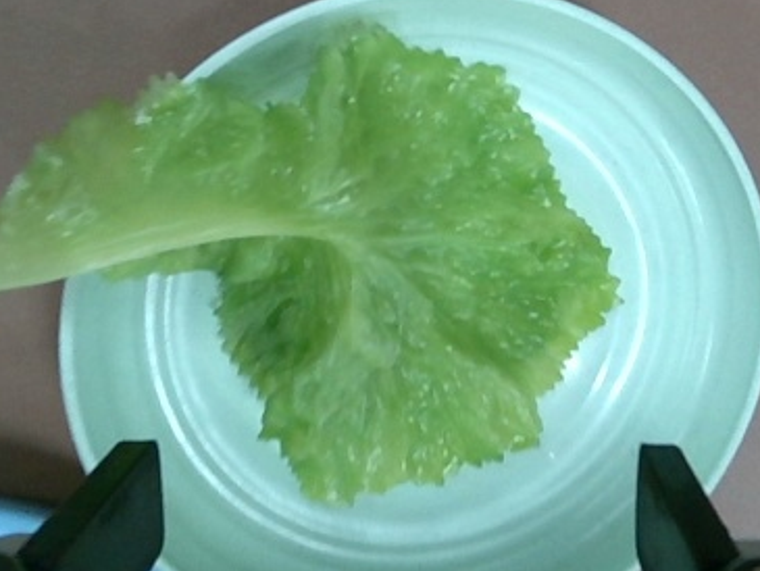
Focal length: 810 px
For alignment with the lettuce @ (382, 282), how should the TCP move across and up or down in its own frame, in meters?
0.008 left, then 0.031 up

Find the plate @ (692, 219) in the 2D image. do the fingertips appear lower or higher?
lower

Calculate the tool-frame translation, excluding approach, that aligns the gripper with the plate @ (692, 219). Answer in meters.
0.082 right, then 0.045 up

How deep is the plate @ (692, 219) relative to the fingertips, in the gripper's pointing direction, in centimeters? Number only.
8.0

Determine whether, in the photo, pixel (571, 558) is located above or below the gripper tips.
below

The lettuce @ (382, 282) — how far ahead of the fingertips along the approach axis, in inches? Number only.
2.3

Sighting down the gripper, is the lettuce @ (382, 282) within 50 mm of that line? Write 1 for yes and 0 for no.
1

